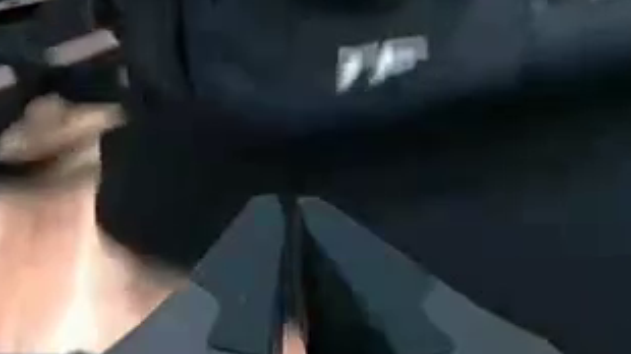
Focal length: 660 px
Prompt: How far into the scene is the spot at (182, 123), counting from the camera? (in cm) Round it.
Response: About 32cm.

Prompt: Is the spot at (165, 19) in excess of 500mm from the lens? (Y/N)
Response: N

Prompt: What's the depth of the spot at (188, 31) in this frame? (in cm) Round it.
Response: It's 30cm away.

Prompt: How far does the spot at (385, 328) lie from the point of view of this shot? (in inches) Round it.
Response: Close to 3in.

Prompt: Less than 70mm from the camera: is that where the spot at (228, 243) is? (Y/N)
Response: N

